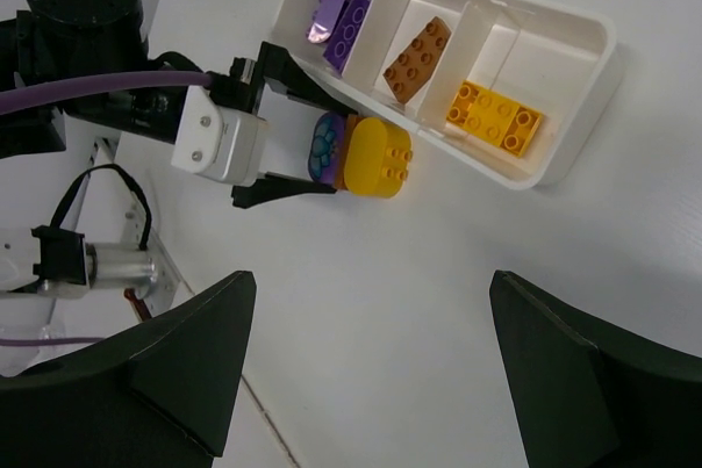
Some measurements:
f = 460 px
**Question:** Could the gripper sweep through the whole right half of the photo and hit the orange-yellow brick at x=481, y=112?
**Answer:** yes

**Question:** Pushing the orange-yellow brick at x=481, y=112 rightward: does that bring it nearer the image centre?
**Answer:** no

